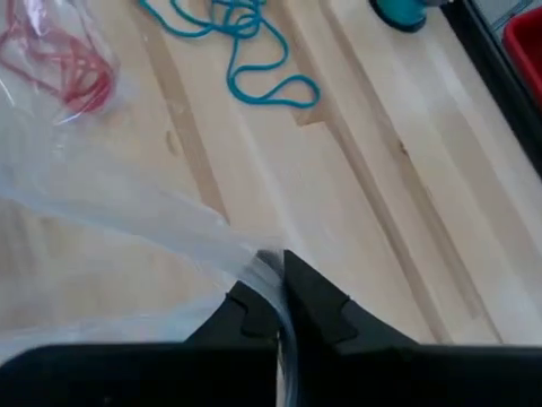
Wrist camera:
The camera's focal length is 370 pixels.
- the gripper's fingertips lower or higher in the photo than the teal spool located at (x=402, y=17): lower
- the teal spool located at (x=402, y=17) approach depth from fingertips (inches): 11.0
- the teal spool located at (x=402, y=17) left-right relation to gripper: right
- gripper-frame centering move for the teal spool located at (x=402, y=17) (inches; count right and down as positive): (5.2, -3.8)
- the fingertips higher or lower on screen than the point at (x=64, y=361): higher
